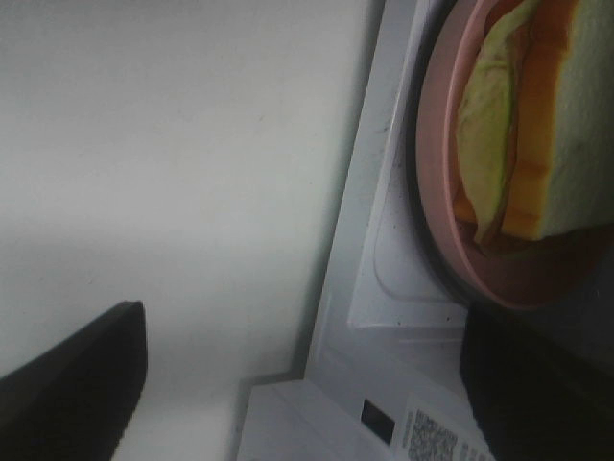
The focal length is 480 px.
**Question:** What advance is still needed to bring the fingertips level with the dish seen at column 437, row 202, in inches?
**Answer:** about 5.1 in

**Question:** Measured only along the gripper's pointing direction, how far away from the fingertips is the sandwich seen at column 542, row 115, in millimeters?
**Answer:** about 165 mm

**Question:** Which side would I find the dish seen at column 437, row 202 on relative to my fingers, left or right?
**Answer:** right

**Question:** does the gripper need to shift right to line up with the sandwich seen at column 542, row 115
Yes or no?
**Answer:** yes

